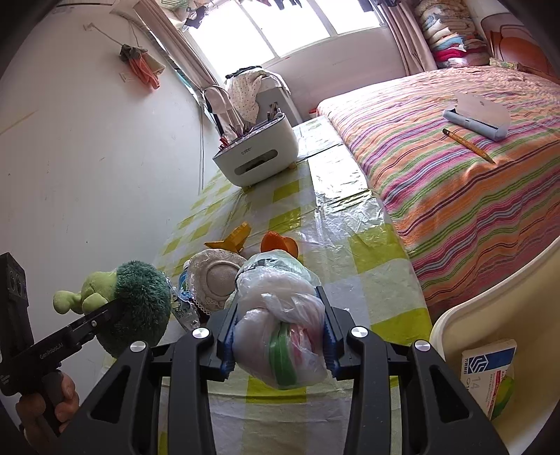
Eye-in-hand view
| the plastic bag at (280,333) to point (409,202) straight line | 25.7 centimetres |
| spatial distance point (414,125) to point (298,195) | 31.0 centimetres |
| depth of the plastic bag at (280,333) | 8.0 centimetres |
| point (298,195) depth | 38.0 centimetres |
| depth at point (414,125) | 35.3 centimetres |
| sensor-to-point (409,202) distance | 24.9 centimetres |
| point (299,168) observed depth | 48.1 centimetres |
| which nearer point (363,234) or point (326,96) | point (363,234) |
